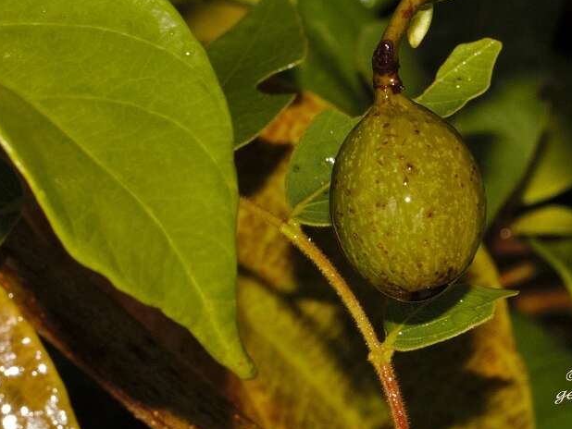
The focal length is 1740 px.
<question>Any idea how wide the green unripe fruit is? Give it in centimetres.</question>
<answer>2.6</answer>
<question>How far does the camera sit from the green unripe fruit? Give it in centimetres.</question>
<answer>28.9</answer>
